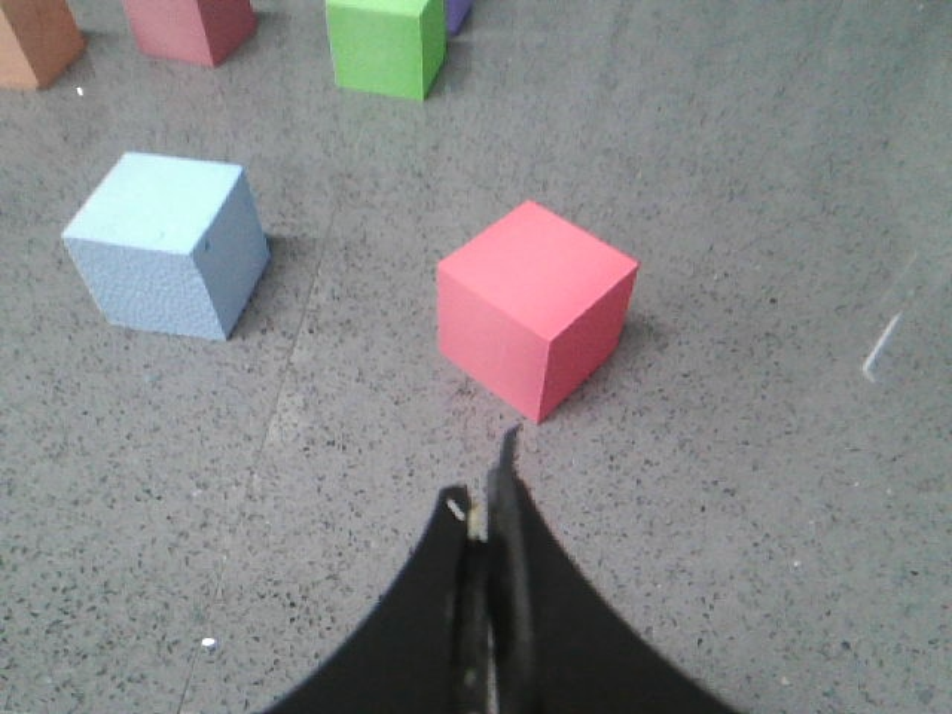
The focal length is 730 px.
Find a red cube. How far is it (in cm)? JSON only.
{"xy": [533, 298], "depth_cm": 29.4}
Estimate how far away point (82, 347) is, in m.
0.349
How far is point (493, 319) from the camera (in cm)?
29.8
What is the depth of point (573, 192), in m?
0.430
